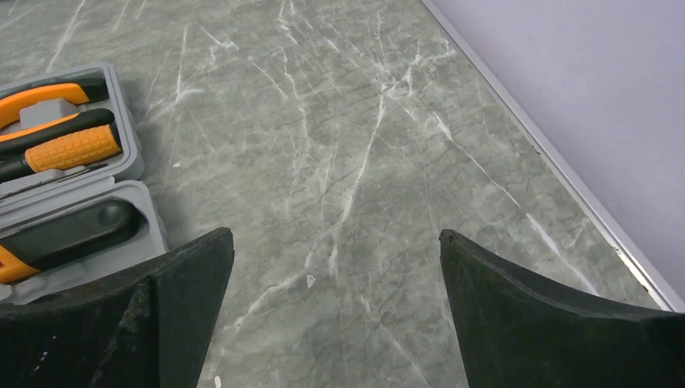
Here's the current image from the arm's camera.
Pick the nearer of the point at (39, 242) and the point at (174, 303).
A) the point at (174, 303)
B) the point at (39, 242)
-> A
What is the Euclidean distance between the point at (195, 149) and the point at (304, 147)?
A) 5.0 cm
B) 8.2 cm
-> B
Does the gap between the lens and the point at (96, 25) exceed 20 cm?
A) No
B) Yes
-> B
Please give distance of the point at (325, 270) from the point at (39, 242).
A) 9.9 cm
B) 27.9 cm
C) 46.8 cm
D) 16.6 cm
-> D
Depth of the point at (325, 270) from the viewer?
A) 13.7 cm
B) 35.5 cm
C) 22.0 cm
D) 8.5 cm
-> C
